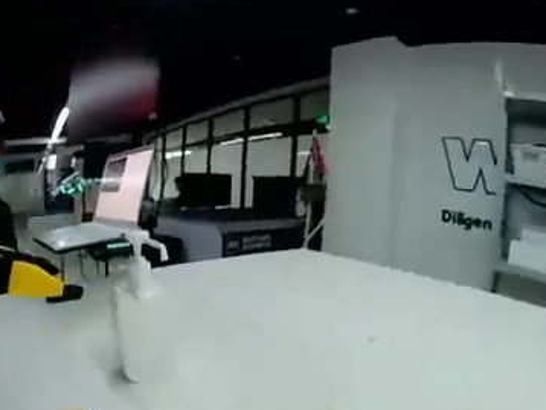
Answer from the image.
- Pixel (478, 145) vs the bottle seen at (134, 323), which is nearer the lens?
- The bottle seen at (134, 323)
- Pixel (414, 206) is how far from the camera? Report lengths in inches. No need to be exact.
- 97in
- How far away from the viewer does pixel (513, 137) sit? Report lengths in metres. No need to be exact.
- 1.83m
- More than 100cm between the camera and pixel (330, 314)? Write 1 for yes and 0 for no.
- 0
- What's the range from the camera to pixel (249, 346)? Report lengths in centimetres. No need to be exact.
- 49cm
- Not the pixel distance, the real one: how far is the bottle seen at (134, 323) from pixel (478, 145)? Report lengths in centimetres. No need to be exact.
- 253cm
